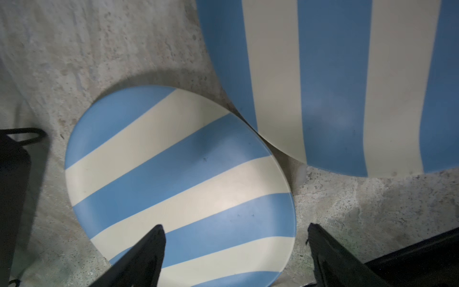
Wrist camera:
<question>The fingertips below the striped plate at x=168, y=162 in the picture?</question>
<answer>Yes.</answer>
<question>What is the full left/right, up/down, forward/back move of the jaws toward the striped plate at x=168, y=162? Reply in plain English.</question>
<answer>It needs 2.2 in left, 0.5 in up and 2.0 in forward.</answer>
